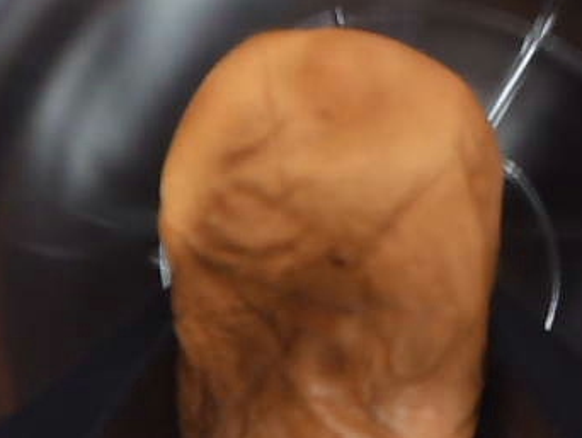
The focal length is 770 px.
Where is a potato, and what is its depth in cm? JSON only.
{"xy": [334, 275], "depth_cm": 9.4}
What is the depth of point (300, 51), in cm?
10.2
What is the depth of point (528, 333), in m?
0.099
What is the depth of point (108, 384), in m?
0.088
